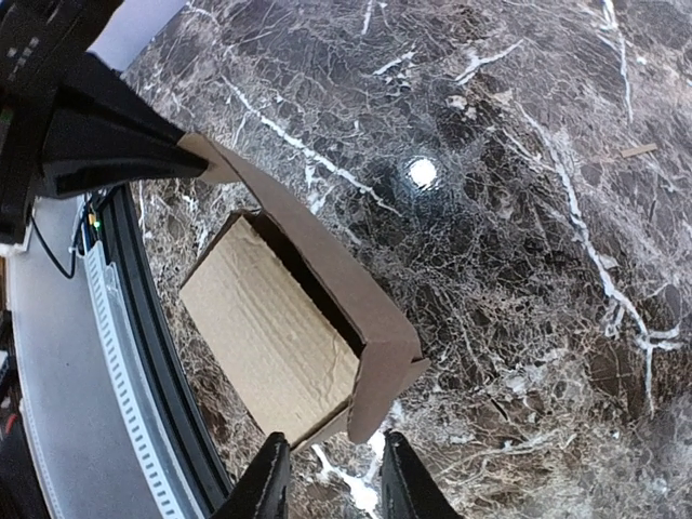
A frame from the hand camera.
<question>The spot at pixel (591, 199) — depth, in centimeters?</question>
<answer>The spot at pixel (591, 199) sits 19.9 centimeters from the camera.</answer>
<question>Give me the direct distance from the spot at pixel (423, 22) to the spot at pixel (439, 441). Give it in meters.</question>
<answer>From the spot at pixel (423, 22) to the spot at pixel (439, 441) it is 0.335 meters.</answer>
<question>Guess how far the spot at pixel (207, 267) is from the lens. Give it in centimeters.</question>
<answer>From the viewpoint of this photo, the spot at pixel (207, 267) is 18.8 centimeters away.</answer>
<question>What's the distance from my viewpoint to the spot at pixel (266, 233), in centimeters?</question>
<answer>The spot at pixel (266, 233) lies at roughly 18.4 centimeters from the camera.</answer>
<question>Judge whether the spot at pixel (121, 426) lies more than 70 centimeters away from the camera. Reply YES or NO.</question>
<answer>NO</answer>
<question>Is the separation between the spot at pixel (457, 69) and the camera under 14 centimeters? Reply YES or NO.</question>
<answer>NO</answer>
